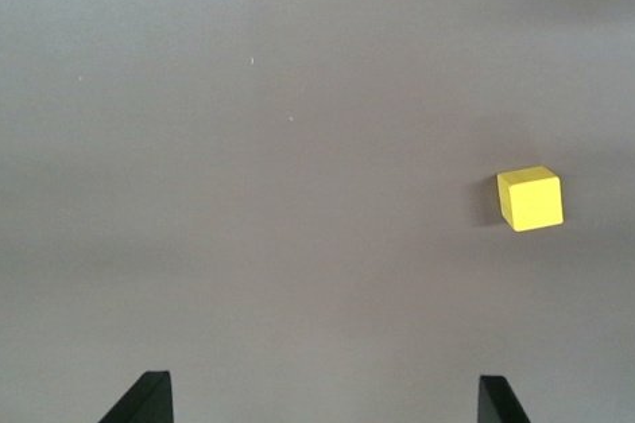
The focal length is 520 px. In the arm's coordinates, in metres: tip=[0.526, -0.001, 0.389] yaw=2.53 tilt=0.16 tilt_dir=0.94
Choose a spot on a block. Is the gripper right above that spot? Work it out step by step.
Block: at (530, 200)
Going straight down, the gripper lands at: (351, 154)
Gap right in the image ~ 0.174 m
Gap up in the image ~ -0.038 m
Image right, in the arm's axes = (cos(yaw), sin(yaw)) = (cos(2.53), sin(2.53)) = (-0.819, 0.574)
Image up, in the arm's axes = (-sin(yaw), cos(yaw)) = (-0.574, -0.819)
Move = gap right * image right + gap up * image up = 0.174 * (-0.819, 0.574) + (-0.038) * (-0.574, -0.819) = (-0.121, 0.131) m
Goal = tip + move = (0.526, -0.001) + (-0.121, 0.131) = (0.405, 0.130) m
Distance to move = sqrt((-0.121)**2 + 0.131**2) = 0.178 m
Lined up (within 0.02 m)? 0.178 >= 0.02, so no
